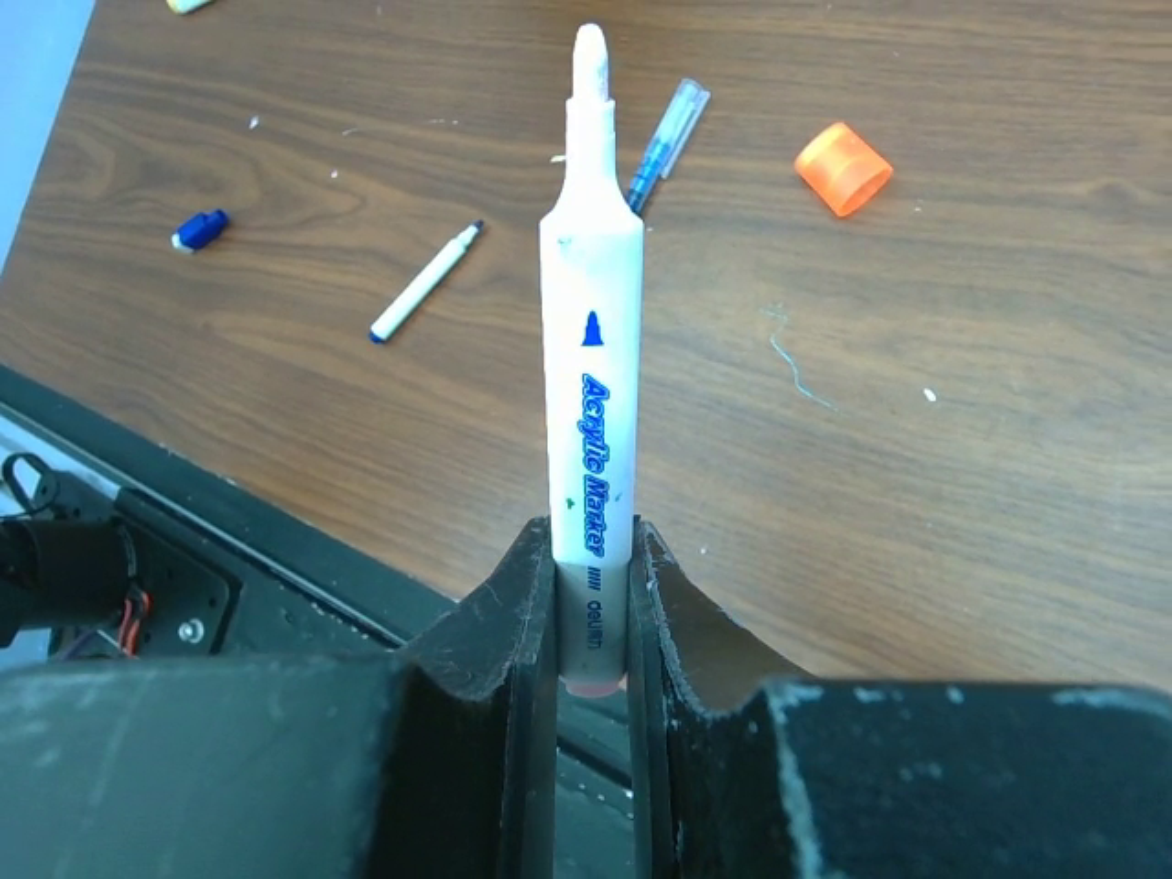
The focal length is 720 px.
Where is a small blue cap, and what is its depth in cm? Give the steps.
Location: (202, 229)
Endpoints: (182, 243), (224, 213)
Size in pixels = √((224 − 182)² + (243 − 213)²) = 52 px
Real size ≈ 3.3 cm
Depth = focal length × real size ÷ size in pixels = 720 × 3.3 ÷ 52 = 45.7 cm
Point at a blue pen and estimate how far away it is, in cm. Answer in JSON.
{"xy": [689, 101], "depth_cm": 33.2}
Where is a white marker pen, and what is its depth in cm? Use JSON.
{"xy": [592, 237], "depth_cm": 8.7}
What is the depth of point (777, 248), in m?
0.315
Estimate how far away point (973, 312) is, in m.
0.281
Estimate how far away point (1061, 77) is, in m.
0.279
